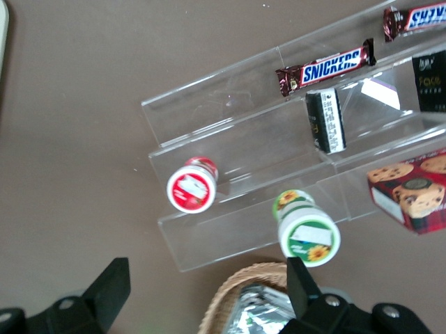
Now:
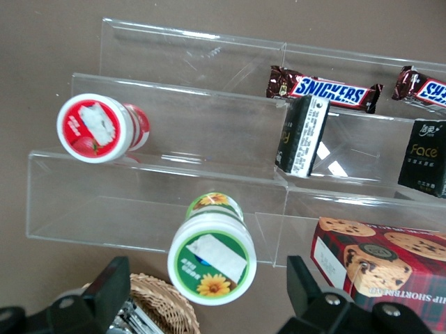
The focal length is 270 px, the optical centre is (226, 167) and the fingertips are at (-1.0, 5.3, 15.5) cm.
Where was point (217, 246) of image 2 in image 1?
[308, 230]
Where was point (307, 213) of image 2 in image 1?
[357, 173]
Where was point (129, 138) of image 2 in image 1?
[215, 185]
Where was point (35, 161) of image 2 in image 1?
[164, 224]
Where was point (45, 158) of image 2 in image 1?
[170, 221]
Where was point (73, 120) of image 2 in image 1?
[178, 192]
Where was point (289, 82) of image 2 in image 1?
[295, 76]
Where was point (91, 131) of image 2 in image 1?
[191, 193]
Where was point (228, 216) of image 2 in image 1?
[304, 207]
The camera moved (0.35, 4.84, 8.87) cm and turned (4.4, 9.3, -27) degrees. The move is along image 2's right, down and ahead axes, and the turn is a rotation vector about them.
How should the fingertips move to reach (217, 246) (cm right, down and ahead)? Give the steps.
Same point in image 1: (308, 230)
Lens distortion: small, but the point shifts too little to triangulate reliably
Depth by eye ≈ 16.2 cm
Right of the camera = (x − centre x) × depth ÷ focal length = (217 − 226) × 16.2 ÷ 270 = -0.5 cm
Down from the camera = (y − centre y) × depth ÷ focal length = (246 − 167) × 16.2 ÷ 270 = 4.7 cm
Offset = (right, down, depth) − fingertips = (-0.5, 4.7, 16.2) − (-1.0, 5.3, 15.5) = (0.5, -0.6, 0.7) cm
Between the fingers? maybe
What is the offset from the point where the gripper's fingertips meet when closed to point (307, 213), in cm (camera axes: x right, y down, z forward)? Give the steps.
Same point in image 1: (357, 173)
Lens distortion: small
Without the rotation = (357, 173) rotated by (-4.4, -9.3, 27) degrees = (289, 239)
Disparity in y = 239 − 213 = 26 px
Pixels from centre = 239 − 167 = 72 px
Depth = (focal length × move down − pixels from centre × move ahead) ÷ disparity = (270 × 4.84 − 72 × 8.87) ÷ 26 = (1306.8 − 638.64) ÷ 26 = 668.16 ÷ 26 = 25.7 cm
Right of the camera = (x − centre x) × depth ÷ focal length = (307 − 226) × 25.7 ÷ 270 = 7.7 cm
Down from the camera = (y − centre y) × depth ÷ focal length = (213 − 167) × 25.7 ÷ 270 = 4.4 cm
Offset = (right, down, depth) − fingertips = (7.7, 4.4, 25.7) − (-1.0, 5.3, 15.5) = (8.7, -0.9, 10.2) cm
Between the fingers? no
